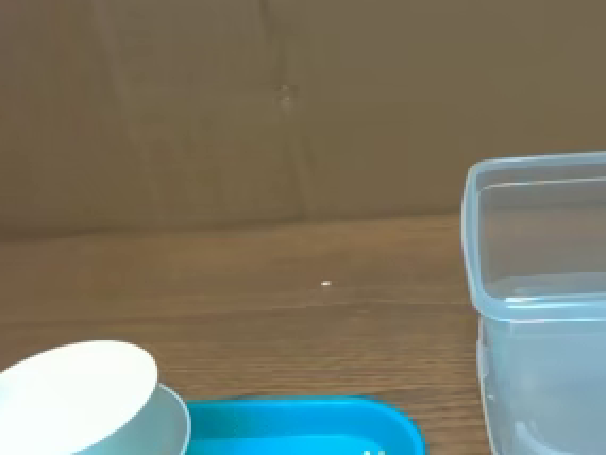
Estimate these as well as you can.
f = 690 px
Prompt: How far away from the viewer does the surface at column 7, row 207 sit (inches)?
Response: It's roughly 28.6in from the lens.

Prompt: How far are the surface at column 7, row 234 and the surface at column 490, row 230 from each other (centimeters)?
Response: Roughly 51.5cm.

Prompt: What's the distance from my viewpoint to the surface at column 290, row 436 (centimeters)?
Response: 38.4cm or so.

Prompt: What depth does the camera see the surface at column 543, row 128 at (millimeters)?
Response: Depth: 577mm.

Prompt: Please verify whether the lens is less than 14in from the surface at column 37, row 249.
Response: Nope

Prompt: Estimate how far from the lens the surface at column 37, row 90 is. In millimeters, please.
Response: Depth: 660mm.

